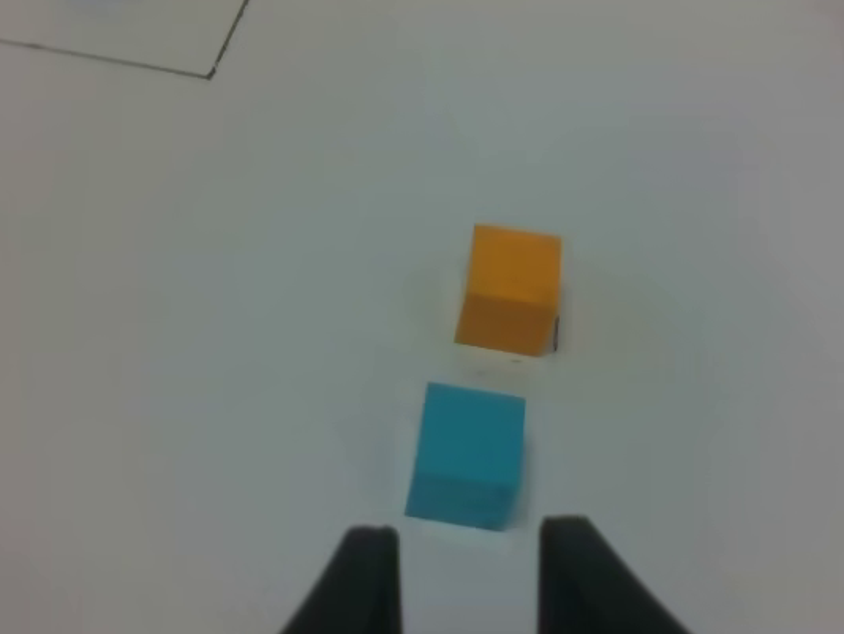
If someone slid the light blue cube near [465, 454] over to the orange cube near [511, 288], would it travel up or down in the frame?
up
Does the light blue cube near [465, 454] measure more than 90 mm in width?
no
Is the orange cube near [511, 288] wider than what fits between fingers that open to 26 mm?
yes
